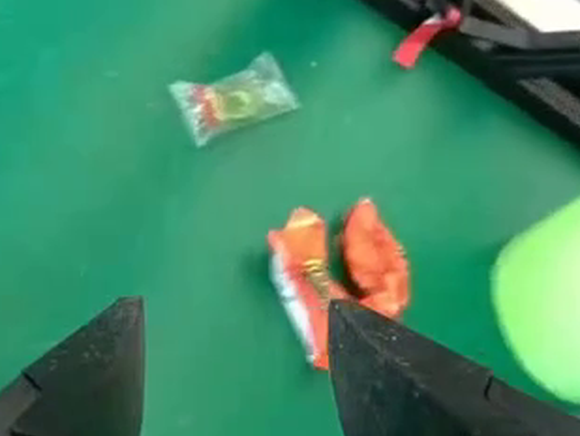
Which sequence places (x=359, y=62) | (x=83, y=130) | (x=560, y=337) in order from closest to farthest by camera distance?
(x=83, y=130)
(x=560, y=337)
(x=359, y=62)

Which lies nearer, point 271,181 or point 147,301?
point 147,301

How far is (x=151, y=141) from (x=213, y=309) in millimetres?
92

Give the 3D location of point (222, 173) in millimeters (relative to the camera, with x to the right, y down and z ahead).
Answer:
(-37, -24, 324)

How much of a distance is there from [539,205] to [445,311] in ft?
0.431

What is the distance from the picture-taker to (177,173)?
12.18 inches

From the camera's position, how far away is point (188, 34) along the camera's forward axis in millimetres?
349

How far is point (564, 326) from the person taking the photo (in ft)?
1.155

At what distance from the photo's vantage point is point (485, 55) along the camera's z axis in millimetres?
459

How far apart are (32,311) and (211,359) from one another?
0.277 feet

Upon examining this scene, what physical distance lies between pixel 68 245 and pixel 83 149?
0.168 feet

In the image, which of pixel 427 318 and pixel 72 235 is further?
pixel 427 318

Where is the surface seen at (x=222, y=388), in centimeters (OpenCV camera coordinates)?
(-3.1, 7.8, 27.8)

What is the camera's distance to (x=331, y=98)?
389 millimetres

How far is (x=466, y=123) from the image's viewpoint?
0.447 metres

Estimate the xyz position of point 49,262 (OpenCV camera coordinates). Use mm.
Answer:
(-106, 20, 257)

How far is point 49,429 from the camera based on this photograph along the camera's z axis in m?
0.058

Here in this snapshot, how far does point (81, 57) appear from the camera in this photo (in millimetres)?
306

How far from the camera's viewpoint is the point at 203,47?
351 mm

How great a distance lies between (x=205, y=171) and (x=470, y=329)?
0.179m

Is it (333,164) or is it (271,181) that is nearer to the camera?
(271,181)

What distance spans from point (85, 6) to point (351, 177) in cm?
18.1

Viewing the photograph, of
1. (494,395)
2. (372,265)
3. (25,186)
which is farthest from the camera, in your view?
(372,265)
